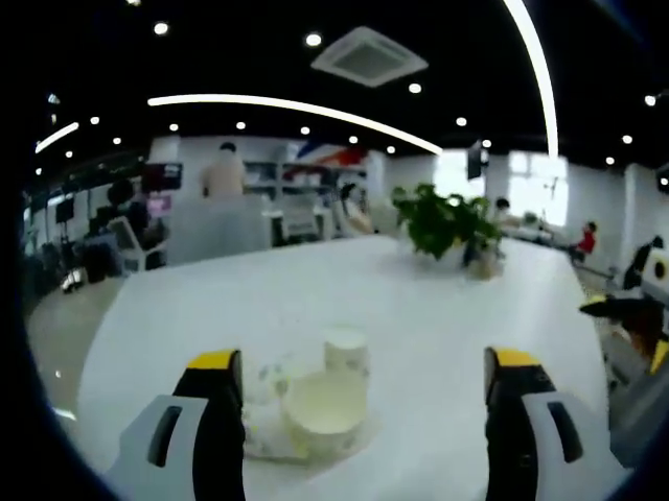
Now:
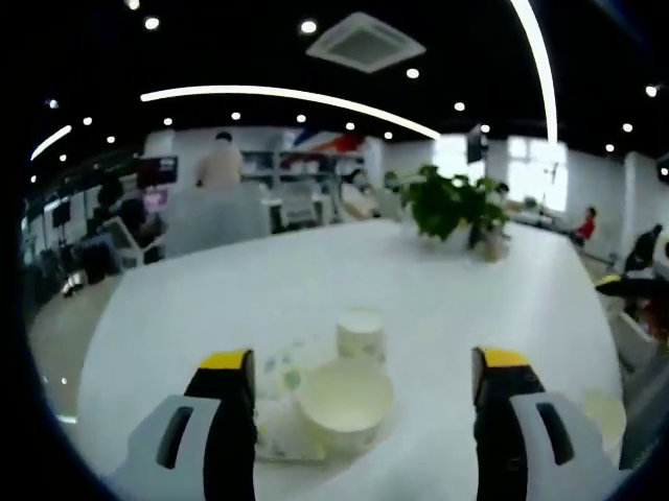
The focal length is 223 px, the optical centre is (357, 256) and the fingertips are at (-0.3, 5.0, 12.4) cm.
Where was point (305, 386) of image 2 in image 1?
[292, 393]
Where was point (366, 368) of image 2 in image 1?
[346, 380]
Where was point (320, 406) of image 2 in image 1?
[305, 411]
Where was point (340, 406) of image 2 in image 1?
[322, 412]
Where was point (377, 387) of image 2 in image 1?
[356, 397]
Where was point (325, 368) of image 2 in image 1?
[311, 378]
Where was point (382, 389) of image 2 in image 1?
[360, 399]
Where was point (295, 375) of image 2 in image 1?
[284, 383]
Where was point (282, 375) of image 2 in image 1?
[273, 383]
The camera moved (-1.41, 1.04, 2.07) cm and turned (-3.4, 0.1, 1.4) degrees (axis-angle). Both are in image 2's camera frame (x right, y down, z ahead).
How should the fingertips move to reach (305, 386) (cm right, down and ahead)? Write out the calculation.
In image 1: (292, 393)
Lens distortion: too large to triangulate
Depth ≈ 14.9 cm
Right of the camera ≈ -4.1 cm
Down from the camera ≈ 10.1 cm
Offset = (right, down, depth) - fingertips = (-4.1, 10.1, 14.9) - (-0.3, 5.0, 12.4) = (-3.8, 5.1, 2.5) cm
Between the fingers? no
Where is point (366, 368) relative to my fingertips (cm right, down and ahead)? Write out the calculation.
In image 1: (346, 380)
Lens distortion: too large to triangulate
Depth ≈ 17.4 cm
Right of the camera ≈ 0.7 cm
Down from the camera ≈ 9.6 cm
Offset = (right, down, depth) - fingertips = (0.7, 9.6, 17.4) - (-0.3, 5.0, 12.4) = (1.0, 4.6, 5.0) cm
Between the fingers? no
